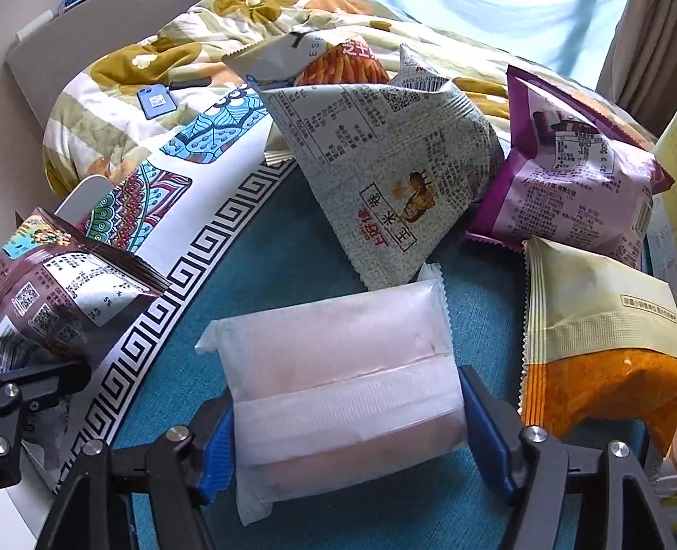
From the look of it, pixel <266, 234> is 16.4 centimeters from the camera.
The range from the camera to pixel <273, 360> is 9.2 centimeters.
Measured from the camera, pixel <109, 437> is 10.9 centimeters away.
The distance between the lens and pixel <454, 385> is 9.1 centimeters.
Measured from the camera, pixel <156, 387> is 12.3 centimeters away.
Along the camera's viewing axis, pixel <206, 206> is 17.8 centimeters out.
